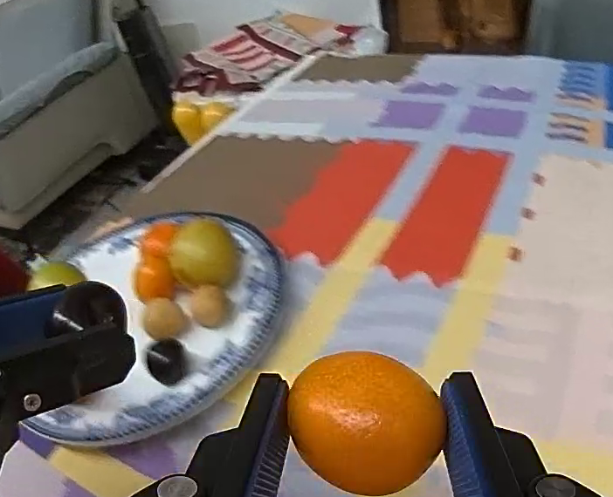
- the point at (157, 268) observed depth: 35.4 cm
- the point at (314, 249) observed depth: 38.5 cm
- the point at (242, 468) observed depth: 8.6 cm
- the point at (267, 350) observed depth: 31.7 cm
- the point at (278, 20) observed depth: 164.5 cm
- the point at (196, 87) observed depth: 143.6 cm
